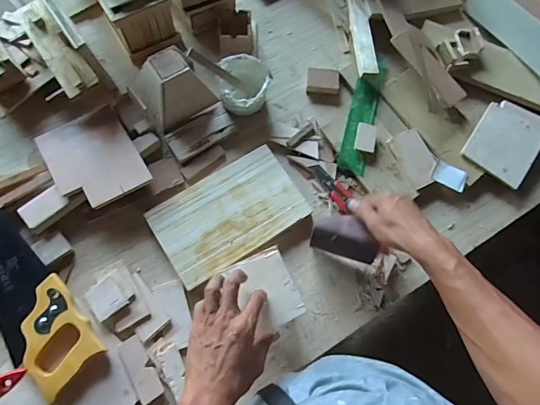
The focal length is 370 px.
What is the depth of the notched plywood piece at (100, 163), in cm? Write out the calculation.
Edge pixels: (73, 120), (113, 201)
Real size ~ 14.6 cm
Apparent size = sqrt((113 - 73)**2 + (201 - 120)**2) = 90 px
Distance from the camera = focal length * real size / apparent size = 370 * 14.6 / 90 = 60.0 cm
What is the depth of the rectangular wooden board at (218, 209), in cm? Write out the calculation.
Edge pixels: (165, 253), (290, 177)
Real size ~ 23.5 cm
Apparent size = sqrt((290 - 165)**2 + (253 - 177)**2) = 146 px
Distance from the camera = focal length * real size / apparent size = 370 * 23.5 / 146 = 59.6 cm
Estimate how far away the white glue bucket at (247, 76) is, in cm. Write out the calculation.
Edge pixels: (244, 53), (244, 115)
Real size ~ 11.0 cm
Apparent size = 115 - 53 = 62 px
Distance from the camera = focal length * real size / apparent size = 370 * 11.0 / 62 = 65.6 cm
